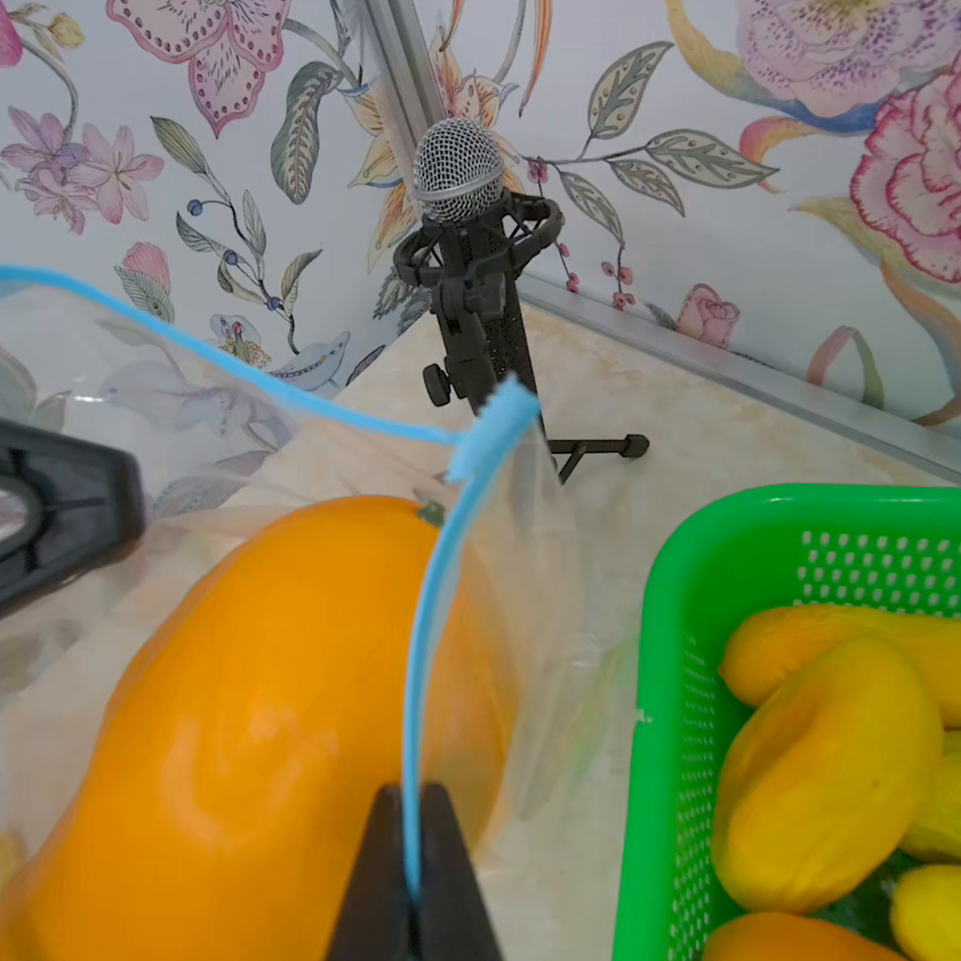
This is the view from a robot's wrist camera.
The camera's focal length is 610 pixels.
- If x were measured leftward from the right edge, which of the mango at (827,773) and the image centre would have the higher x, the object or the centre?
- the centre
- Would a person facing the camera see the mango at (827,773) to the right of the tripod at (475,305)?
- no
